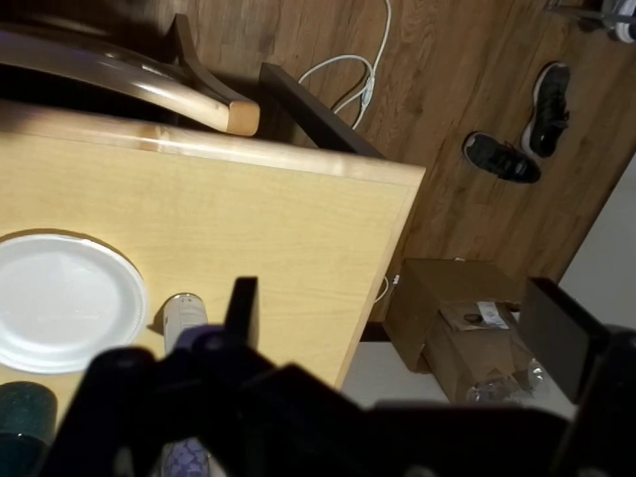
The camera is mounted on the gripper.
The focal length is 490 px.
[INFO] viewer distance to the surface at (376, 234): 72 centimeters
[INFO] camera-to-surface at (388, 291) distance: 192 centimeters
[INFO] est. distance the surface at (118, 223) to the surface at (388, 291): 145 centimeters
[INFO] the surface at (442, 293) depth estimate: 174 centimeters
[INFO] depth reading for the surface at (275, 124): 136 centimeters
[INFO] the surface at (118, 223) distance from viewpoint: 58 centimeters
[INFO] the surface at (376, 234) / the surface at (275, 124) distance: 74 centimeters
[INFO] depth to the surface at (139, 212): 59 centimeters
